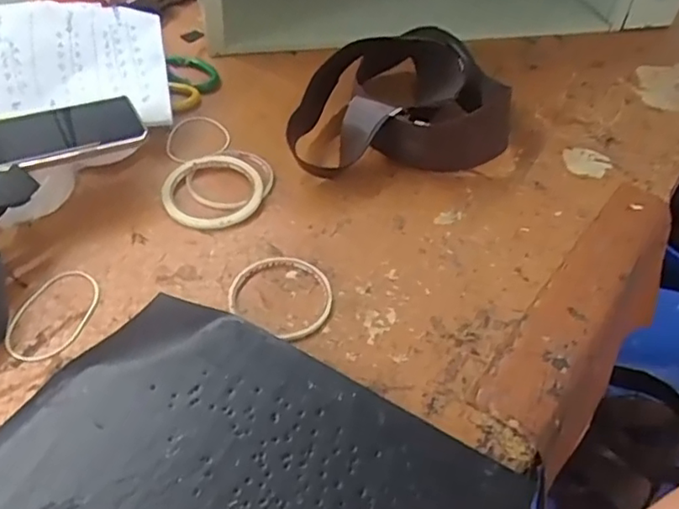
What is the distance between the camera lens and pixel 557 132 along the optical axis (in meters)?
0.711

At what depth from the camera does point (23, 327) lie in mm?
481

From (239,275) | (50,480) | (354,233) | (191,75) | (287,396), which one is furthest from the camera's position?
(191,75)

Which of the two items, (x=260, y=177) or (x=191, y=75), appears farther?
(x=191, y=75)

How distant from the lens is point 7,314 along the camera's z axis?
486mm

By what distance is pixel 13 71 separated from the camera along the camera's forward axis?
0.613m

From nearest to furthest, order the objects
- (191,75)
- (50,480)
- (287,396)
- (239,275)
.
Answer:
(50,480) < (287,396) < (239,275) < (191,75)

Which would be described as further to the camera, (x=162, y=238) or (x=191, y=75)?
(x=191, y=75)

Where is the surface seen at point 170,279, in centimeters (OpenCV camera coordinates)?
(-14.3, 2.1, 52.7)

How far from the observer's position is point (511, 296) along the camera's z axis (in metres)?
0.534

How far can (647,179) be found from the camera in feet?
2.158

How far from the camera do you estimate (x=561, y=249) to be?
574 mm

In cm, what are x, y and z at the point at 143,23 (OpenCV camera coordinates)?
(-20.0, -23.5, 63.6)

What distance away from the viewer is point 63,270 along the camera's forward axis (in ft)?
1.718

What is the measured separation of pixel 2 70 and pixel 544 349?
22.32 inches

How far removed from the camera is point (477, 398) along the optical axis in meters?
0.465

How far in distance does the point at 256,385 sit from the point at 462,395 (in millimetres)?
154

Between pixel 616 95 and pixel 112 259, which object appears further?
pixel 616 95

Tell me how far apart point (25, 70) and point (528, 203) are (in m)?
0.513

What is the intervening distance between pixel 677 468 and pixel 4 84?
1.216 m

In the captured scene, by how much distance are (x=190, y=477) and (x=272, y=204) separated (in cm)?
27.9

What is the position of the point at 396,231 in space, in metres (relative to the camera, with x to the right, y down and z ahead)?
(0.053, -0.021, 0.580)

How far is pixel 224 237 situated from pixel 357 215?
0.423 feet
